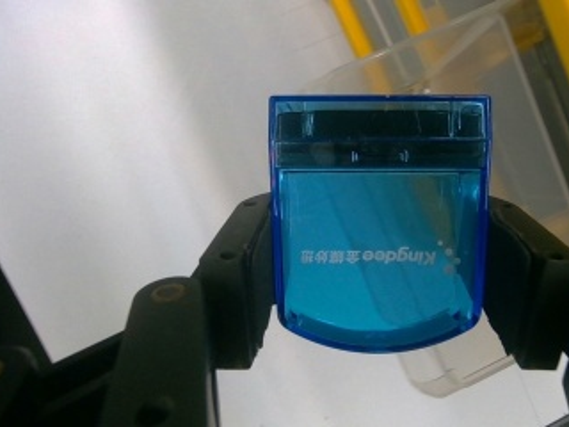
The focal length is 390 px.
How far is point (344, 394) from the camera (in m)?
0.338
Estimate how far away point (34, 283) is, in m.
0.297
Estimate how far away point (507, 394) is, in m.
0.357
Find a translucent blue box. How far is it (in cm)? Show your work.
Pixel: (381, 157)
Opposite edges: (380, 96), (380, 351)
Size in the image = 351 − 96 = 255 px
Real size ≈ 5.7 cm
Distance = focal length × real size / size in the image = 390 × 5.7 / 255 = 8.7 cm
